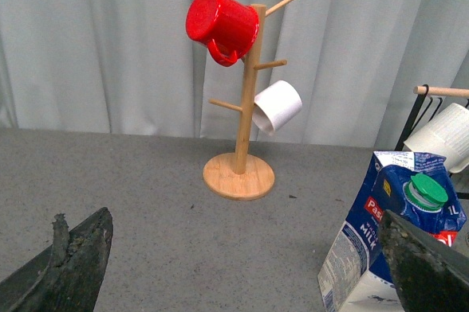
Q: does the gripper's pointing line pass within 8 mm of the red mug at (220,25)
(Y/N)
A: N
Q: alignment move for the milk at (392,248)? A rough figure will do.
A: 42 mm to the right, 1 mm down
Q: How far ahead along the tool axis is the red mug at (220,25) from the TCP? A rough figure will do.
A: 324 mm
